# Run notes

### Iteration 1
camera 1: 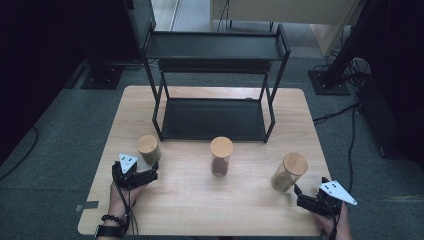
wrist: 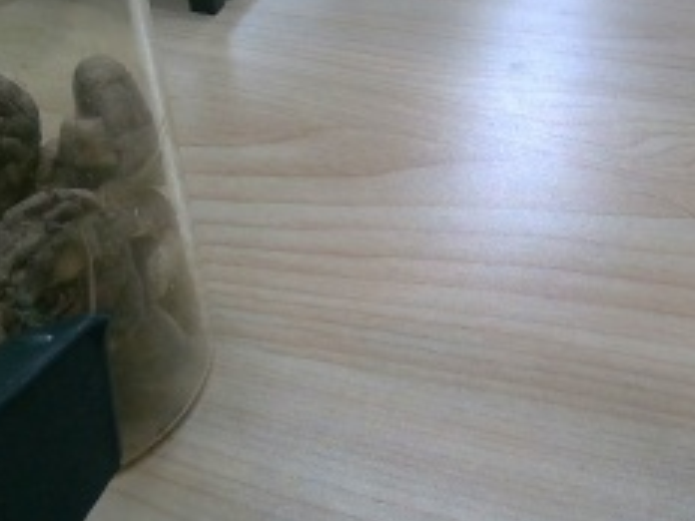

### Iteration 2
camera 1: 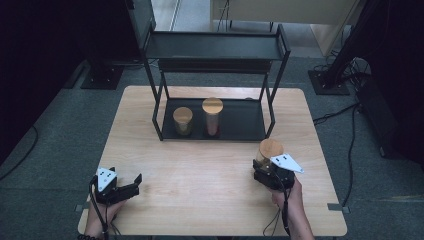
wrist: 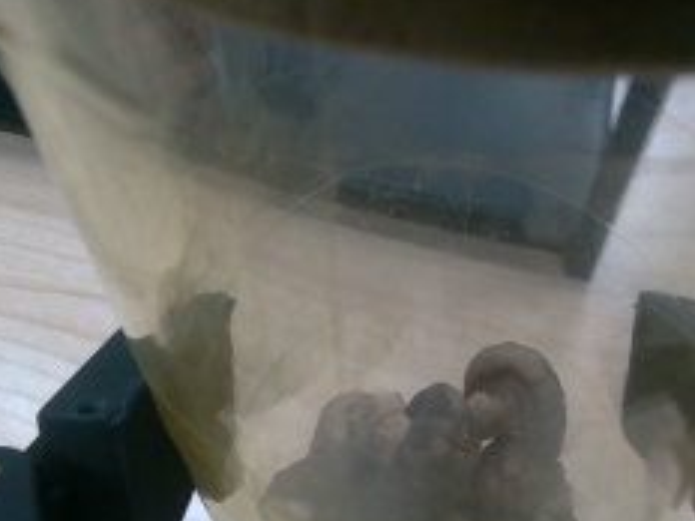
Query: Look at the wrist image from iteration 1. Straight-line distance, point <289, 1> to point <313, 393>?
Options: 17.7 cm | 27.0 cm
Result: 17.7 cm
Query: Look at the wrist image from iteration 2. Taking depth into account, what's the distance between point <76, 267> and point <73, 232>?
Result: 1.8 cm
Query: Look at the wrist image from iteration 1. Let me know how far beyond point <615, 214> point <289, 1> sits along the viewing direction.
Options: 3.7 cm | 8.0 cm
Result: 8.0 cm
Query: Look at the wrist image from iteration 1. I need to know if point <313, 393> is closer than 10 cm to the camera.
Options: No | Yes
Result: No
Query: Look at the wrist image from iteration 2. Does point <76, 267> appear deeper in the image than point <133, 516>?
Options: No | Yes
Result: Yes
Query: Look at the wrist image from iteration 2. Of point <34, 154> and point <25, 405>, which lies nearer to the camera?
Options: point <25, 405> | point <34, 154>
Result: point <25, 405>
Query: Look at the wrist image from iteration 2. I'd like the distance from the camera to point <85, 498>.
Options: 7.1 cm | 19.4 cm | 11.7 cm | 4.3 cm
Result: 7.1 cm
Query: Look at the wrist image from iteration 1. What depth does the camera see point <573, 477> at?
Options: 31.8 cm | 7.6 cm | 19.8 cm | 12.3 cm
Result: 12.3 cm
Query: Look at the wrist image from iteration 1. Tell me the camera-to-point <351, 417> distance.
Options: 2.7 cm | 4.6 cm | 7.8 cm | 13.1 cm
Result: 13.1 cm
